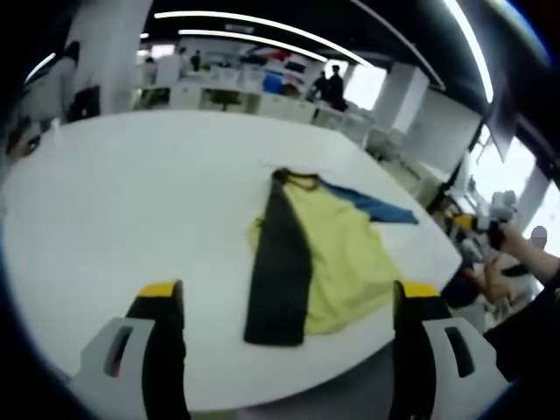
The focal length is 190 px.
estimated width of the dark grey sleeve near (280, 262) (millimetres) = 102
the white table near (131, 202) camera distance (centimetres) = 31.1
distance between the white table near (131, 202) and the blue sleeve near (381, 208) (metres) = 0.728
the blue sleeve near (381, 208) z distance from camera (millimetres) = 585
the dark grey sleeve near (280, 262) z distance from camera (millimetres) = 316
